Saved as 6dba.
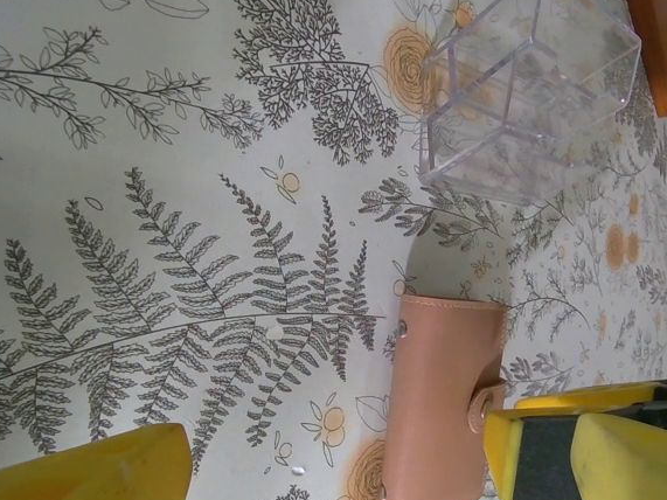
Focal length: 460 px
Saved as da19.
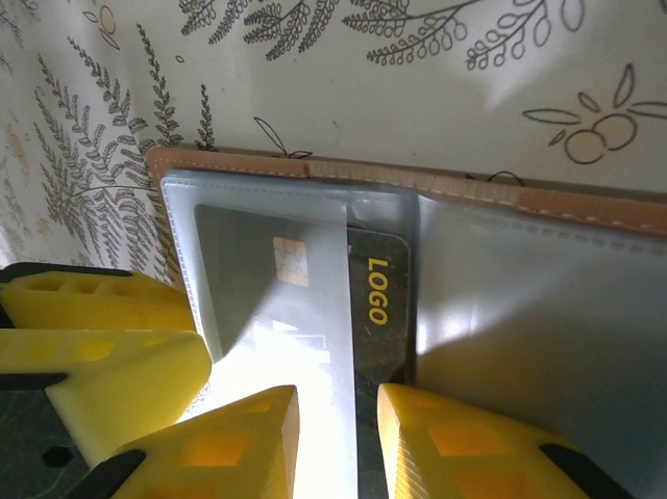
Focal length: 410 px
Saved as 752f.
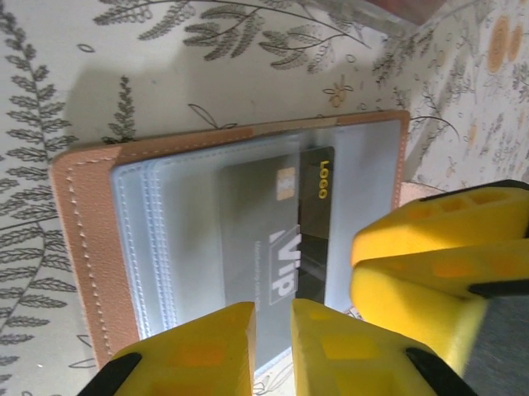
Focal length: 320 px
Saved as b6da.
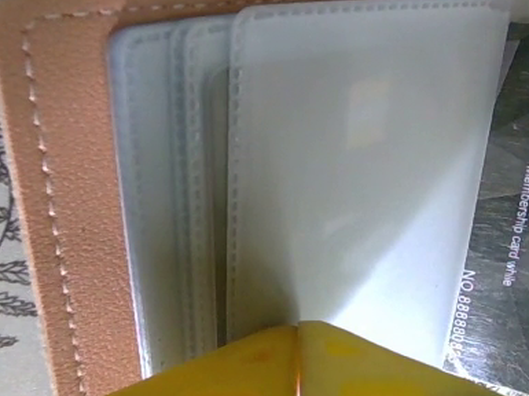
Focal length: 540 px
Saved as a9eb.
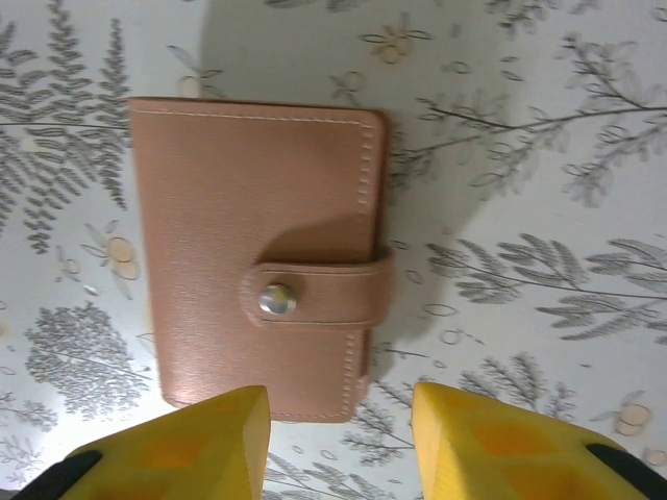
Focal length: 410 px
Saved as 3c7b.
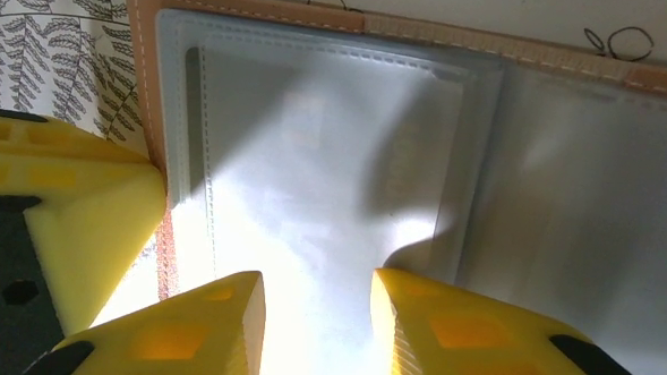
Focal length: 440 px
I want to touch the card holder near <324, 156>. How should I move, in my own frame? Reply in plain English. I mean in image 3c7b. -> 0.001 m right, 0.025 m up and 0.014 m forward in the gripper frame.
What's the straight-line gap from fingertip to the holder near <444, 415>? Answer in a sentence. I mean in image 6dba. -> It's 0.119 m.
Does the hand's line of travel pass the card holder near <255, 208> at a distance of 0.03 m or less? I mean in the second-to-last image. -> No.
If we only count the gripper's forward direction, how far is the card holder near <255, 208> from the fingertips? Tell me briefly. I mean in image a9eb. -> About 0.038 m.
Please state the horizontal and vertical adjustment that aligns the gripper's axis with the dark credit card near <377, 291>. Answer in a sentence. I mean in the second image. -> You'd go 0.007 m right and 0.029 m up.
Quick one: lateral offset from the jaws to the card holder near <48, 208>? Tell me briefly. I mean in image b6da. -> Best guess: 0.033 m left.
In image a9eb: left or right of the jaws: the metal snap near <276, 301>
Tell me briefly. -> Should be left.
